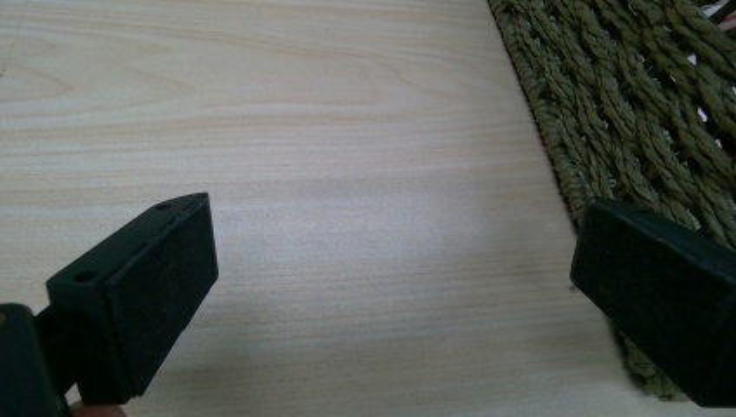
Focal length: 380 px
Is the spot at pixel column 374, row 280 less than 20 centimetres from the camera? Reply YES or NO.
YES

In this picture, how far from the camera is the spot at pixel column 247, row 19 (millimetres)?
170 millimetres

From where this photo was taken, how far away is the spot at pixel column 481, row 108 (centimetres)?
16.7 centimetres

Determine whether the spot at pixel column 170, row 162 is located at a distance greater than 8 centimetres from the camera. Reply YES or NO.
YES

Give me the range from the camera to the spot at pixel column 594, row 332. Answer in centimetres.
12.7 centimetres

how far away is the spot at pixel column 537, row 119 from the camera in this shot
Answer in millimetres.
163 millimetres

